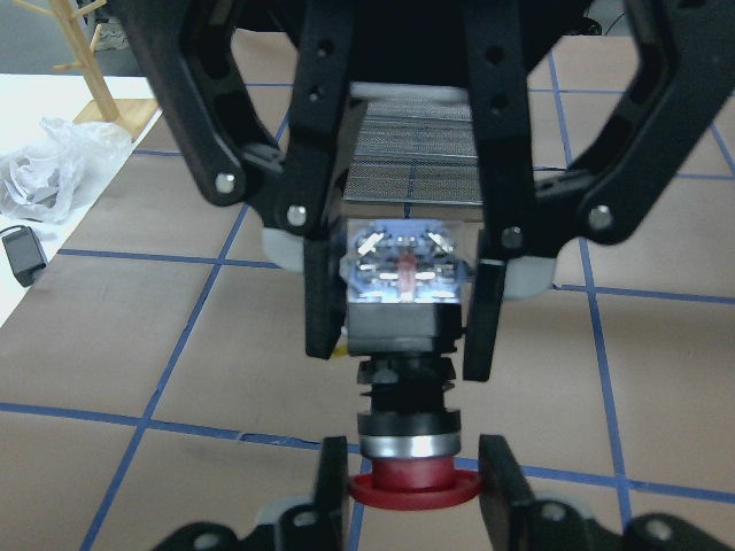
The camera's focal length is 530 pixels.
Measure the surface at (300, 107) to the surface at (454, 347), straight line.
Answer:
roughly 71 mm
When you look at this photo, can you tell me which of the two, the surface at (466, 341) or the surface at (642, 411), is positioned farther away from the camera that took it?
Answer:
the surface at (642, 411)
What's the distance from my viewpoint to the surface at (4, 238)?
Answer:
roughly 821 mm
